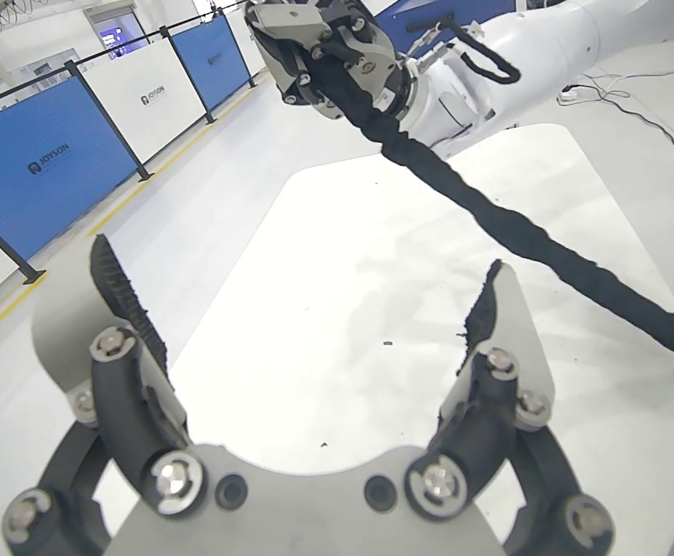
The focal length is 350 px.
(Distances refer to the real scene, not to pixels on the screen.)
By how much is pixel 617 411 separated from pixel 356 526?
0.347 meters

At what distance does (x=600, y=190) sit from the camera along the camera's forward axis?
498 millimetres

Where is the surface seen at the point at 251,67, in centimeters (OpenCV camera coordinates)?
(-123.8, -307.7, 474.0)

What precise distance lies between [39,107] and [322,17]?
3317 mm

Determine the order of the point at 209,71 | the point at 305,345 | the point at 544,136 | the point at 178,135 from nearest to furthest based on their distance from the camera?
the point at 305,345
the point at 544,136
the point at 178,135
the point at 209,71

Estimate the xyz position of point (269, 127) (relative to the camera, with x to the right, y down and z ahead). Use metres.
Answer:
(-0.668, -1.492, 3.300)

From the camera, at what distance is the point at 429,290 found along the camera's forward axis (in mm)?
461

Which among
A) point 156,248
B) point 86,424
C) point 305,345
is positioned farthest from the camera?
point 156,248

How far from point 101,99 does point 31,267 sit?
5.506 ft

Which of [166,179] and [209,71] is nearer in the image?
[166,179]

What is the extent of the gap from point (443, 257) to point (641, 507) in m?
0.317

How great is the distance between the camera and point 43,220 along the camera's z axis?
2370 mm

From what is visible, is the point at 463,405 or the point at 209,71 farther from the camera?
the point at 209,71

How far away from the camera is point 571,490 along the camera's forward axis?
0.241ft

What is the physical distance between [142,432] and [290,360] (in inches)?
15.31

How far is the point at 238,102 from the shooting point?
14.971 ft

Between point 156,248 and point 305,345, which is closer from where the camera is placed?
point 305,345

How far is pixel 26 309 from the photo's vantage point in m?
1.975

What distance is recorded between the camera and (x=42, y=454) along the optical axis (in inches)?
47.12

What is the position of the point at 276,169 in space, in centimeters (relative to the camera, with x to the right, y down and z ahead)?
(-44.2, -79.4, 247.8)

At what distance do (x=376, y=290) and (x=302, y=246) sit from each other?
0.192 metres

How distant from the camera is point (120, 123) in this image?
3.025 m

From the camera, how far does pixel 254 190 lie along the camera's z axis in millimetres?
2345
